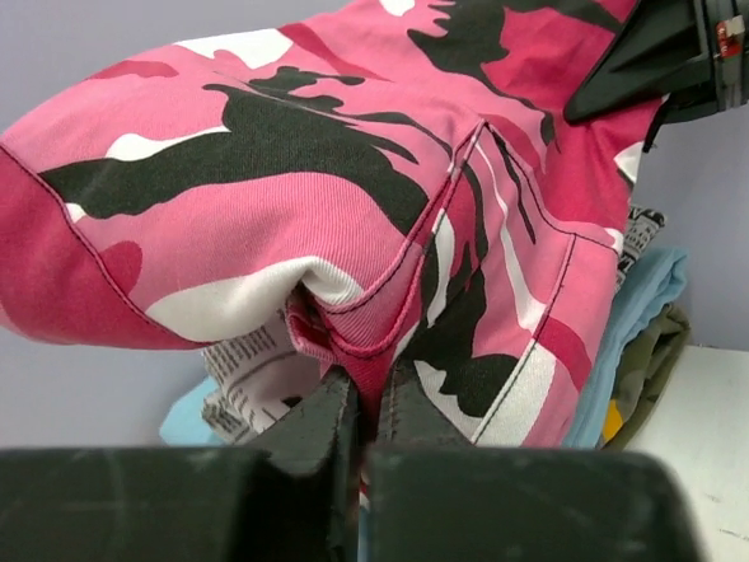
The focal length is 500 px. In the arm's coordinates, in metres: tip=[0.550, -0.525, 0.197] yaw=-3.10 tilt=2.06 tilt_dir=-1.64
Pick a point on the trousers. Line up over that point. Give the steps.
Trousers: at (380, 243)
Going straight down, the gripper lands at: (379, 366)
Gap right in the picture ≈ 0.009 m
Gap up in the picture ≈ -0.013 m, ignoring height (the point only appears above the landing spot because of the viewpoint)
Picture right, in the arm's axes = (cos(yaw), sin(yaw)) = (cos(-3.10), sin(-3.10)) = (-0.999, -0.042)
Picture up, in the arm's axes = (-sin(yaw), cos(yaw)) = (0.042, -0.999)
Move = gap right × picture right + gap up × picture up = 0.009 × (-0.999, -0.042) + (-0.013) × (0.042, -0.999) = (-0.010, 0.013) m
Goal = tip + move = (0.550, -0.525) + (-0.010, 0.013) = (0.540, -0.512) m
Length of the move = √((-0.010)² + 0.013²) = 0.016 m
Lined up to begin with (within 0.02 m)? 0.016 < 0.02, so yes
